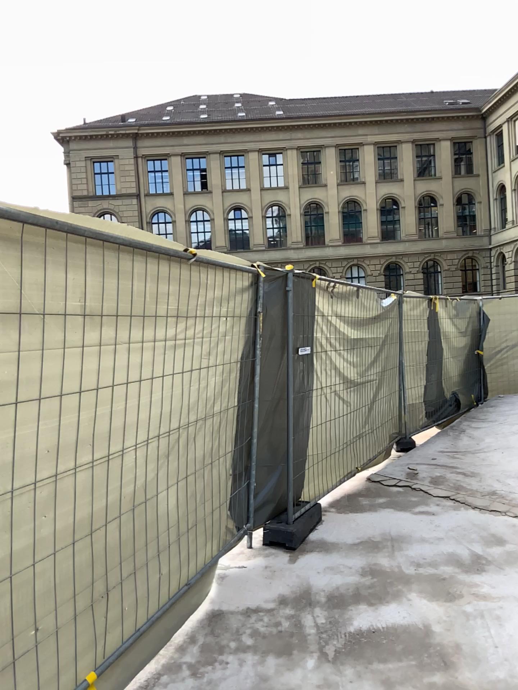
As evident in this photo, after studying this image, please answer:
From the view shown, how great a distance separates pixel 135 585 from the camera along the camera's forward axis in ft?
8.69

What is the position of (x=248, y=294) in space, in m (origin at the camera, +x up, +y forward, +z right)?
(0.33, 3.83, -0.08)

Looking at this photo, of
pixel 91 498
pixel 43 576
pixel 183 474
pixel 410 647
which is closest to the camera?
pixel 43 576

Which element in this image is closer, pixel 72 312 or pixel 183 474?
pixel 72 312

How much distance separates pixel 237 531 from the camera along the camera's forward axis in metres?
3.95

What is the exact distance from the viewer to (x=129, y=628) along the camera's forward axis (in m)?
2.60

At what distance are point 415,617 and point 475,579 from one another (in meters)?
0.65

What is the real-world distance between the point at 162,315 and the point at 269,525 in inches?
83.2

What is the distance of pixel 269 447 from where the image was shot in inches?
165

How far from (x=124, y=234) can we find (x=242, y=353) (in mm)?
1648

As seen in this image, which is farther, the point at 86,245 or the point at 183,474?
the point at 183,474

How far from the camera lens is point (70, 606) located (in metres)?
2.21

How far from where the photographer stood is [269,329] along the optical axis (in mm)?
4066

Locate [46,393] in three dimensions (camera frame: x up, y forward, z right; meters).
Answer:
(-0.18, 2.03, -0.76)

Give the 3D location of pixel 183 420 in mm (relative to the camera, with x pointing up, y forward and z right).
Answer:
(-417, 3084, -411)

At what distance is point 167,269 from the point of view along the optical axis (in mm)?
2779

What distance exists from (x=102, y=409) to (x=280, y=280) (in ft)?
6.65

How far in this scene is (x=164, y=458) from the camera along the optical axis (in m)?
2.89

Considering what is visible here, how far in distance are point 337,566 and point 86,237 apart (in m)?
2.65

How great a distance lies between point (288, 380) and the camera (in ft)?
14.0

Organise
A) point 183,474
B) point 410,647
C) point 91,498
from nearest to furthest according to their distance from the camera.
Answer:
point 91,498
point 410,647
point 183,474

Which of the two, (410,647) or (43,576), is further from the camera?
(410,647)

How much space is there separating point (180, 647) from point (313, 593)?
88 centimetres
